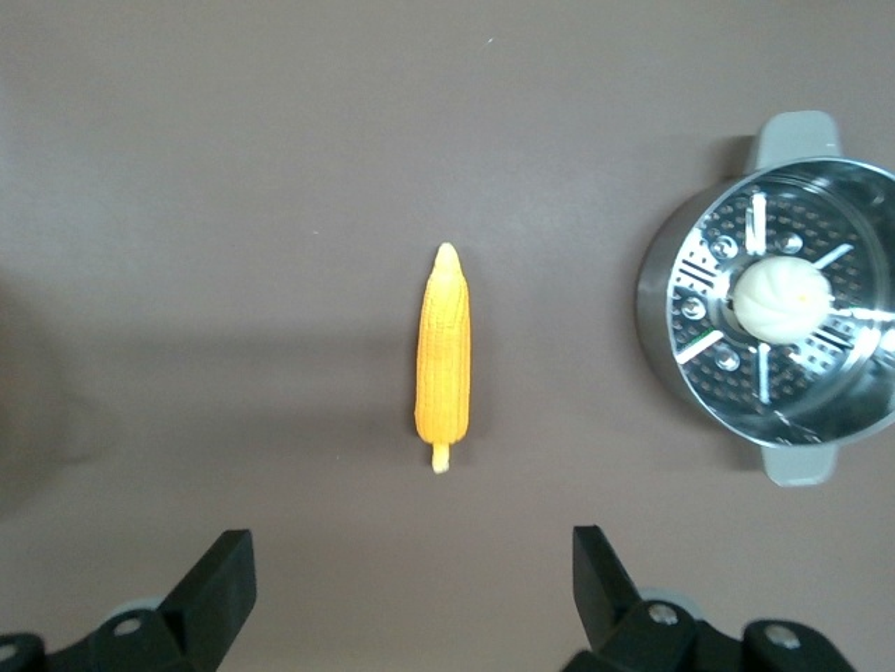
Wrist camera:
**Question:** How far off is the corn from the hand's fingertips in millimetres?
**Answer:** 306 mm.

